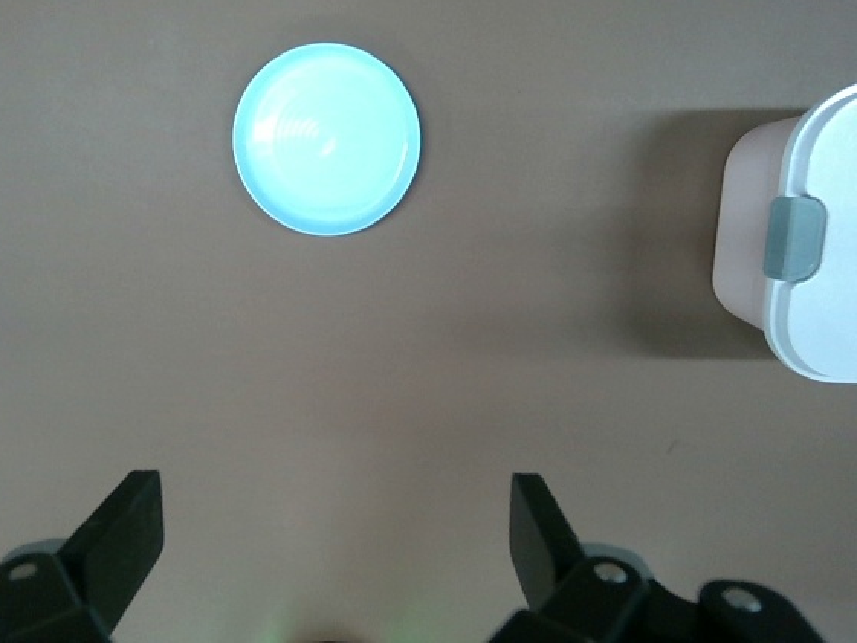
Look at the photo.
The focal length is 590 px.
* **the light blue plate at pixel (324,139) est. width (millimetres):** 186
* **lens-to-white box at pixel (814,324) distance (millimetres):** 468
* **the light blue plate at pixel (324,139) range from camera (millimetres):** 593
